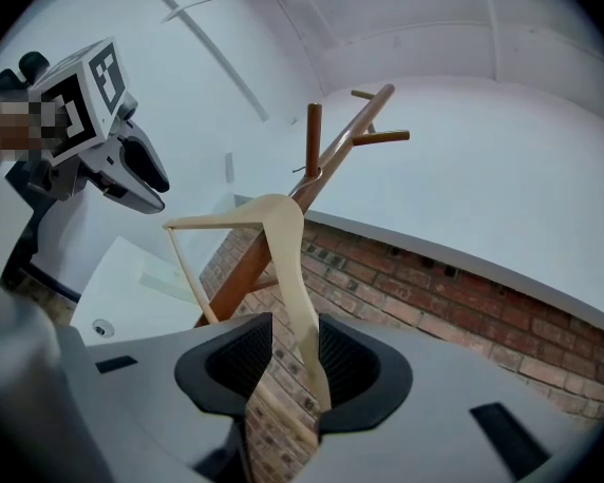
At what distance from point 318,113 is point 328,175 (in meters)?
0.081

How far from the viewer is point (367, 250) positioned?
559 millimetres

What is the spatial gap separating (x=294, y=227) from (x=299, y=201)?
0.051 m

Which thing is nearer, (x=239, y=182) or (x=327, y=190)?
(x=327, y=190)

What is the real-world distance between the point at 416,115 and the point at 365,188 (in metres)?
0.529

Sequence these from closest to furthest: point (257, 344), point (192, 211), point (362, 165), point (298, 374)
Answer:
1. point (257, 344)
2. point (298, 374)
3. point (362, 165)
4. point (192, 211)

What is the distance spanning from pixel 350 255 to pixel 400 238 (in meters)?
0.211

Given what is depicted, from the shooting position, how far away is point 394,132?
0.635 ft

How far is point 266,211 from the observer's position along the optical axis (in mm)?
170

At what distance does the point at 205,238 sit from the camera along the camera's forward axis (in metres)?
1.042

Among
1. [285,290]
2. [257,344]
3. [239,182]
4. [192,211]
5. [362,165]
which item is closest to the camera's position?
[257,344]

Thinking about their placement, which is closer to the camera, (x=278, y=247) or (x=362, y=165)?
(x=278, y=247)

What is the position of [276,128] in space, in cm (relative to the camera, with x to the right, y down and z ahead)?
(-21.1, -92.6, 112.1)

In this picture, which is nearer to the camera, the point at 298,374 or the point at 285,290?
the point at 285,290

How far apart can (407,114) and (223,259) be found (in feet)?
4.477

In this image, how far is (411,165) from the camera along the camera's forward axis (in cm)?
44.8

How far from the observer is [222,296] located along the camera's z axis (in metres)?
0.170

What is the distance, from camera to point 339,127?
0.800 m

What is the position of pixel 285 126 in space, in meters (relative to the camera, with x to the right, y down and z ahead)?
(-0.139, -0.981, 1.164)

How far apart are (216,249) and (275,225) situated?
1.140m

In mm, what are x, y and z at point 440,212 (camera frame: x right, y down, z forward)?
(368, -73, 341)

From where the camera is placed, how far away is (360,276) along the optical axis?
52.8 cm

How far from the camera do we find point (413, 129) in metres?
0.510
